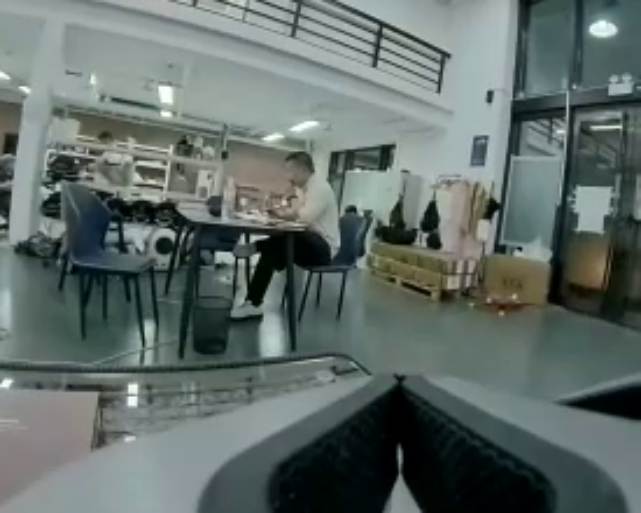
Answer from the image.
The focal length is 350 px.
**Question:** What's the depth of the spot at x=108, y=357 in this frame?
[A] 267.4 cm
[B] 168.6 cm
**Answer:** B

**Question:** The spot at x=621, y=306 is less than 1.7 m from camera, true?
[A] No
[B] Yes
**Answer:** A

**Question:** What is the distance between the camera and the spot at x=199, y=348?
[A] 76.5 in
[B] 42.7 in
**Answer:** A

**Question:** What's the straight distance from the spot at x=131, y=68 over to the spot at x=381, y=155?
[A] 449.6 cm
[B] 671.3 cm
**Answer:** A

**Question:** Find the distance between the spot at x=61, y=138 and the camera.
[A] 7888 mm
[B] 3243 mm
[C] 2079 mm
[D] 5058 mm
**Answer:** B

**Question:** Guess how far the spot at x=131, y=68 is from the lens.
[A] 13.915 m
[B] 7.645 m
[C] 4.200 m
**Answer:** C

